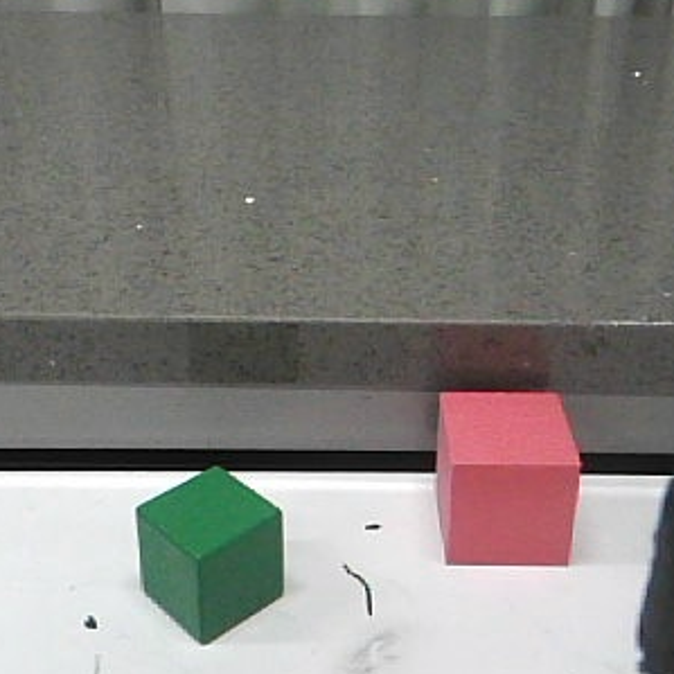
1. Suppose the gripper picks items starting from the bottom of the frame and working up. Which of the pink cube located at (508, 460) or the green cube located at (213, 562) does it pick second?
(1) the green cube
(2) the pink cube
(2)
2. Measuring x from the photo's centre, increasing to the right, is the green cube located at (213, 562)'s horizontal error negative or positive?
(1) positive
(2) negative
(2)
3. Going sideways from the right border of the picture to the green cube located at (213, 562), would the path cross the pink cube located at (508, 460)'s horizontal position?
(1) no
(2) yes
(2)
